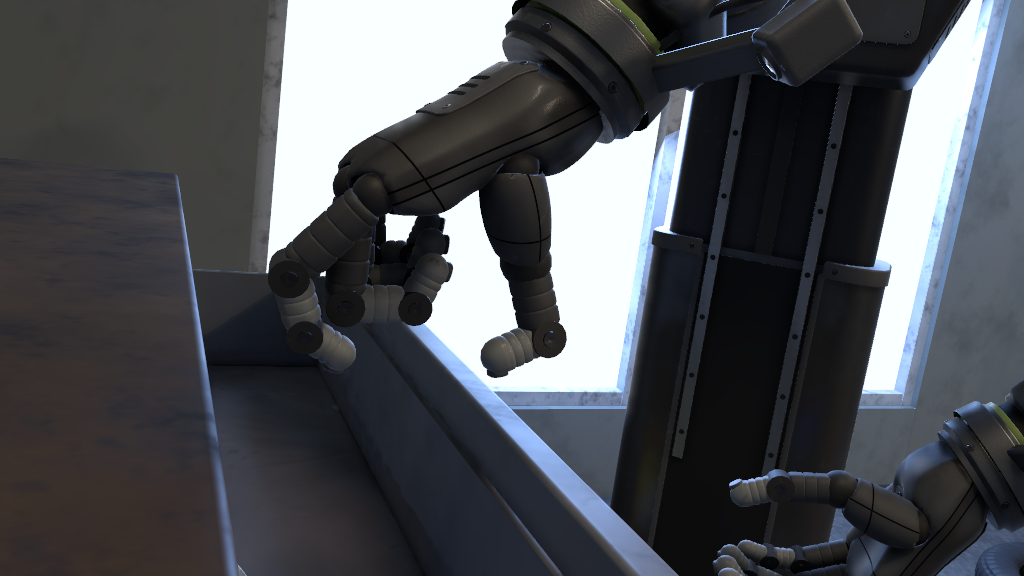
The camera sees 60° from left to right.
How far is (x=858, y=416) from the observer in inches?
104.85

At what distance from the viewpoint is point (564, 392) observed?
90.71 inches

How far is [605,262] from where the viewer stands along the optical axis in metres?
2.325

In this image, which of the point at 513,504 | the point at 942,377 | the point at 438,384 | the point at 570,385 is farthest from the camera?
the point at 942,377

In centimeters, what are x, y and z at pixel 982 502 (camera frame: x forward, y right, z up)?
(43.1, 22.7, -10.4)

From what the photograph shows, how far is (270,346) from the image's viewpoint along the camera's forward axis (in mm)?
801

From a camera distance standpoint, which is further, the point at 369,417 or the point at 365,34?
the point at 365,34

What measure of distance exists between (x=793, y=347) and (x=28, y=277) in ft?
2.171

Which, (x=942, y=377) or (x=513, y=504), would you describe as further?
(x=942, y=377)

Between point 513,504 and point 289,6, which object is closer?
point 513,504

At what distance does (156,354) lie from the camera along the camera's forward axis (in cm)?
31.7

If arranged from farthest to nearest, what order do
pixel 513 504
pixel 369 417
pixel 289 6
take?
pixel 289 6, pixel 369 417, pixel 513 504

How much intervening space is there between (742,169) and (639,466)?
0.321m

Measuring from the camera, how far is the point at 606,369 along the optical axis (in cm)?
240.2

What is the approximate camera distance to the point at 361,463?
2.043 ft

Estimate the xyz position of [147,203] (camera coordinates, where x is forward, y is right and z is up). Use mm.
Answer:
(646, -264, 61)

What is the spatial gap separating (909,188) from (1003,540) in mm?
1023

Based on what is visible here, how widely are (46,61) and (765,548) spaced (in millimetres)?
1680

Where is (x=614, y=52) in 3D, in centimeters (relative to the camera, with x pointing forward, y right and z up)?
(29.4, 3.4, 7.8)

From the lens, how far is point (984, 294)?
8.969 ft

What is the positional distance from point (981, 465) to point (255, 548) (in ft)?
1.235

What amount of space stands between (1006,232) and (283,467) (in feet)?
8.838

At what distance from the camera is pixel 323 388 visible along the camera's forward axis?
765 millimetres
